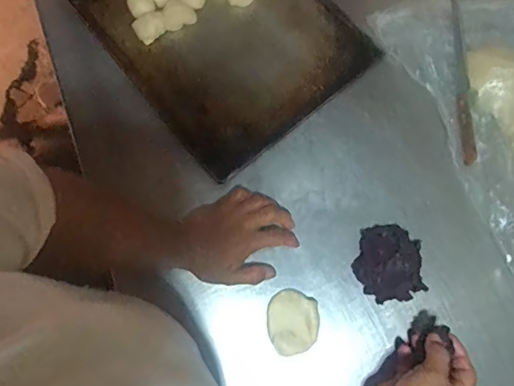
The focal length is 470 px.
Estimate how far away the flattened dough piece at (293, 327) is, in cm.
59.4
